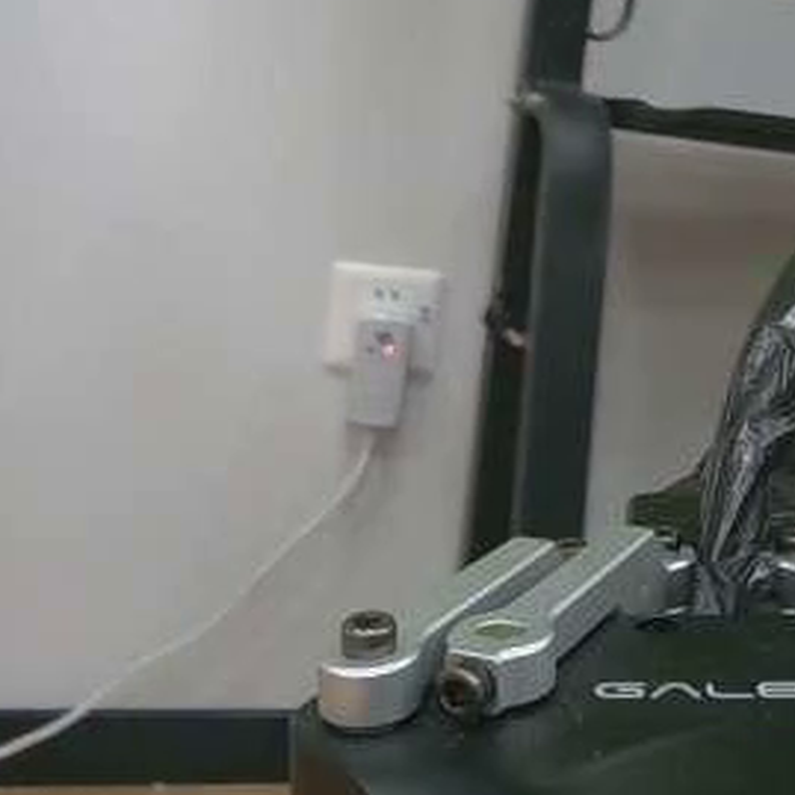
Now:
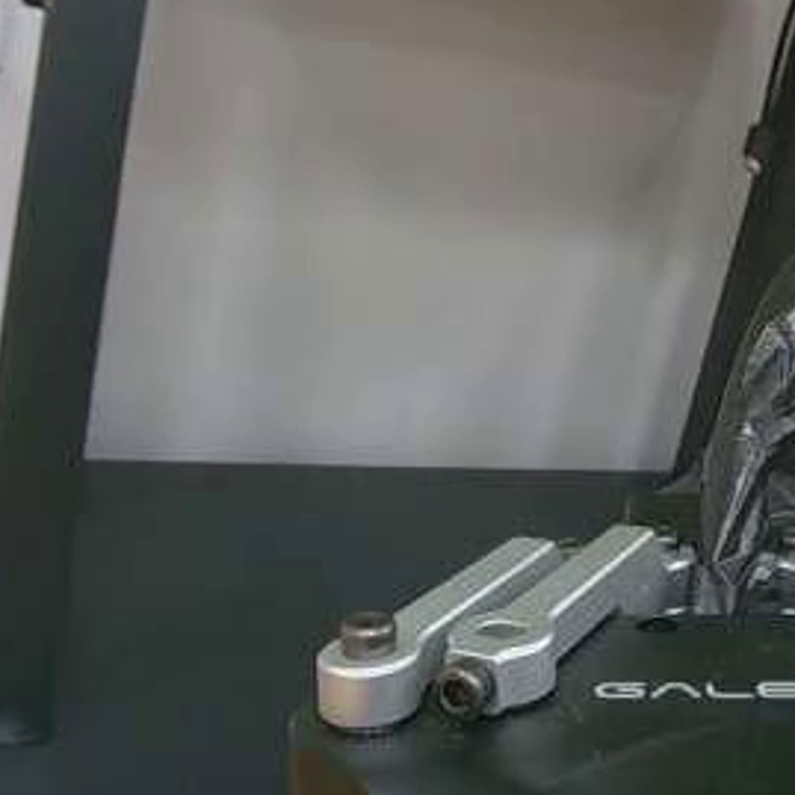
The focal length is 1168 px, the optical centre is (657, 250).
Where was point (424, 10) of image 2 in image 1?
[770, 283]
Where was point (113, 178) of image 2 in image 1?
[584, 483]
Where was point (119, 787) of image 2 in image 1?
out of view
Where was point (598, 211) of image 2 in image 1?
out of view
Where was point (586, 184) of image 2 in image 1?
out of view
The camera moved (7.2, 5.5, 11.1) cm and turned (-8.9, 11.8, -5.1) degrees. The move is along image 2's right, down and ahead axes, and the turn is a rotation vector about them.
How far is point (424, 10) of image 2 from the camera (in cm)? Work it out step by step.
In image 1: (770, 283)
Lens distortion: small
Without the rotation = (770, 283) rotated by (8.9, -11.8, 5.1) degrees = (533, 99)
Shift in x = 533 - 424 = 109 px
Pixels from centre = 533 - 657 = -124 px
Depth = (focal length * move right - pixels from centre * move ahead) / shift = (1168 * 7.2 - (-124) * 11.1) / 109 = (8409.6 - (-1376.4)) / 109 = 9786 / 109 = 89.8 cm
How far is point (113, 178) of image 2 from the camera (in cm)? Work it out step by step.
In image 1: (584, 483)
Lens distortion: small
Without the rotation = (584, 483) rotated by (8.9, -11.8, 5.1) degrees = (326, 285)
Shift in x = 326 - 113 = 213 px
Pixels from centre = 326 - 657 = -331 px
Depth = (focal length * move right - pixels from centre * move ahead) / shift = (1168 * 7.2 - (-331) * 11.1) / 213 = (8409.6 - (-3674.1)) / 213 = 12083.7 / 213 = 56.7 cm
